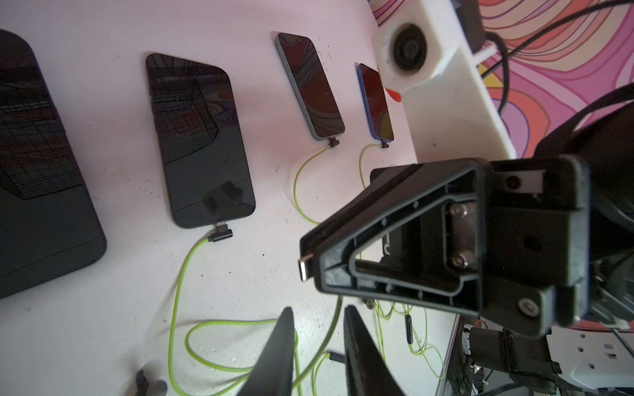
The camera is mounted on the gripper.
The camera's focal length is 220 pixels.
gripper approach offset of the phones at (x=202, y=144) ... 13.9 centimeters.
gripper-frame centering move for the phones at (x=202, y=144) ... Left: 10.7 centimeters and up: 3.4 centimeters.
